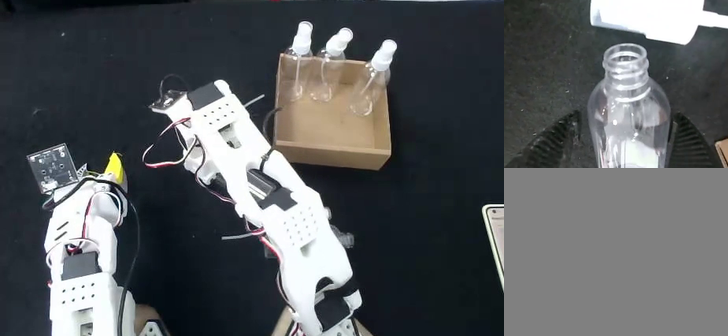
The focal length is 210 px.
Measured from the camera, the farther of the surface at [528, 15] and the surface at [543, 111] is the surface at [543, 111].
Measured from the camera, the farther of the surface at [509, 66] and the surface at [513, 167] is the surface at [509, 66].
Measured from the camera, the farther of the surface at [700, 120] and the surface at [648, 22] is the surface at [700, 120].
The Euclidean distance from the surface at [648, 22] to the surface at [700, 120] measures 0.079 m.
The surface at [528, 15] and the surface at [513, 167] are 0.068 m apart.
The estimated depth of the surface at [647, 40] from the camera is 0.104 m.
